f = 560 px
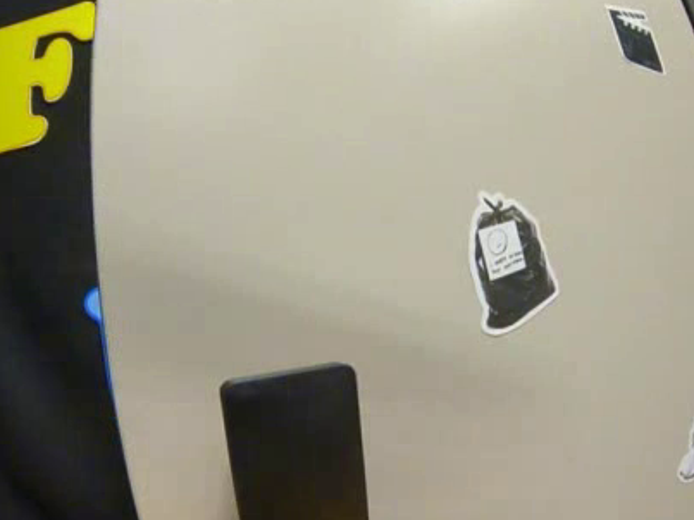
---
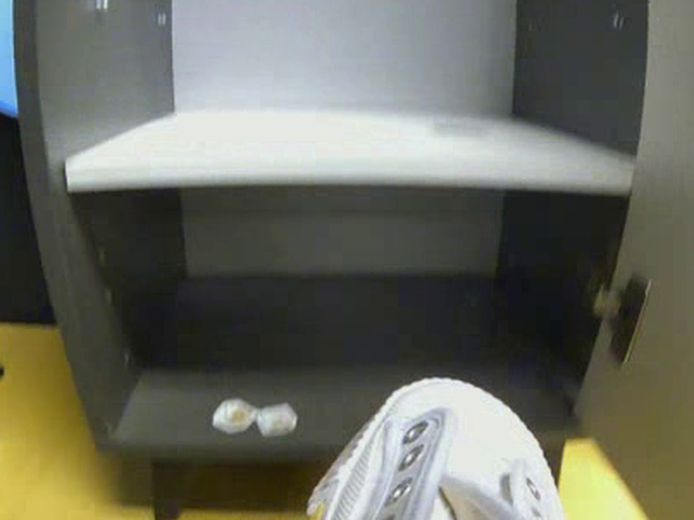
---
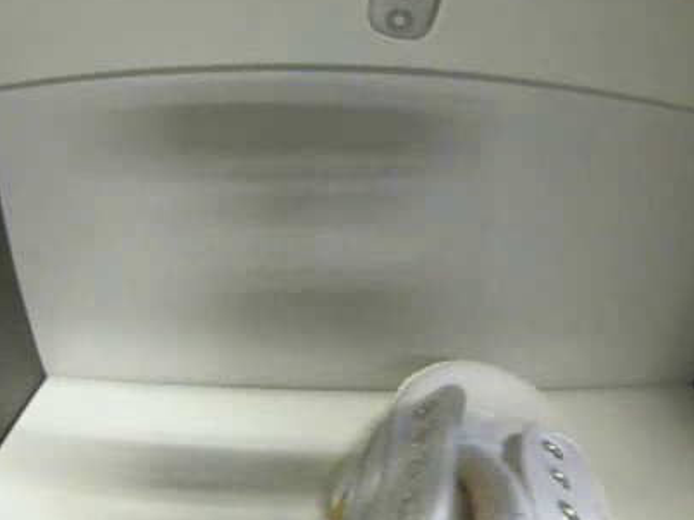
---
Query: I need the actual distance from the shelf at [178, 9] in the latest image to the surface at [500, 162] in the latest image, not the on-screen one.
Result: 136 millimeters
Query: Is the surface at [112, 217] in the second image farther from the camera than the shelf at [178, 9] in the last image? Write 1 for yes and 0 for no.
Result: 1
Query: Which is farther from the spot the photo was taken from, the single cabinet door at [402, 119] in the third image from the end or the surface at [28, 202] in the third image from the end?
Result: the surface at [28, 202] in the third image from the end
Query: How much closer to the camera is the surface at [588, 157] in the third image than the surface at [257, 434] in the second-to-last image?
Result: 95 millimeters
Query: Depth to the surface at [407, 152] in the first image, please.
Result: 142 millimeters
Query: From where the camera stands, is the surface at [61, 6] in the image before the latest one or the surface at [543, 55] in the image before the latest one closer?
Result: the surface at [61, 6] in the image before the latest one
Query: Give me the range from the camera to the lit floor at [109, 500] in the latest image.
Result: 177 millimeters
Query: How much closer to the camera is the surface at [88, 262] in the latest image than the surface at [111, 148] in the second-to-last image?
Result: 90 millimeters
